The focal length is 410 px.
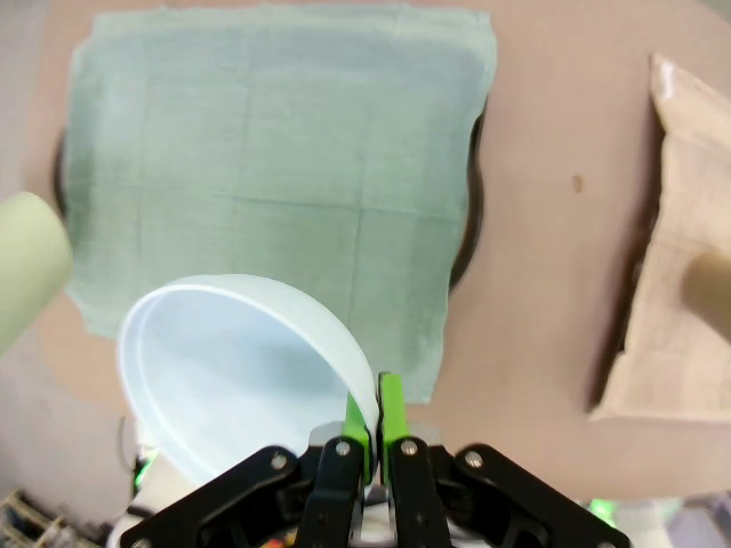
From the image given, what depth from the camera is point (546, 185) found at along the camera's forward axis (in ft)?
1.08

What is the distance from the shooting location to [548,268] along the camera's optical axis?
350 mm

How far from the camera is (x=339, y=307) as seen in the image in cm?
36.8

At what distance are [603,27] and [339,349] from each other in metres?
0.37

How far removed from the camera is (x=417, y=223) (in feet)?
1.13

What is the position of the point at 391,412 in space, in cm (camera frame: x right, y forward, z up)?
(0.7, 12.0, -3.9)

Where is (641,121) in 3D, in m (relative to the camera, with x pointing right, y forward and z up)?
(0.253, 0.302, 0.148)

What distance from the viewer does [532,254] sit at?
34.8 cm

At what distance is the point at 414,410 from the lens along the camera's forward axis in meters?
0.40

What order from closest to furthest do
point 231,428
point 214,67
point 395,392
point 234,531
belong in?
point 234,531, point 395,392, point 231,428, point 214,67

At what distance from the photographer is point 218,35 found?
0.30m

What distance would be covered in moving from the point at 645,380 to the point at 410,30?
40.1cm

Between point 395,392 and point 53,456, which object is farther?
point 53,456

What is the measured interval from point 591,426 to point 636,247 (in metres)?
0.20

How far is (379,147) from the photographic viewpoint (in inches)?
12.99

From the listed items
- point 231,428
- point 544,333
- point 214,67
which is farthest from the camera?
point 544,333

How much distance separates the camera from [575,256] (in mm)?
344

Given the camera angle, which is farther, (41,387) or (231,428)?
(41,387)

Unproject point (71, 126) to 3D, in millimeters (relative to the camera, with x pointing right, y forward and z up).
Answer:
(-313, 337, 165)

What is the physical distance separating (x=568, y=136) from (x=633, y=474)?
41.7 centimetres

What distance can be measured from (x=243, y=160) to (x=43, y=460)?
276.8 cm

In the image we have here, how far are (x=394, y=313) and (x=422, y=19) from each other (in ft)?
0.84

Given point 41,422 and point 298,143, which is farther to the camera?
point 41,422
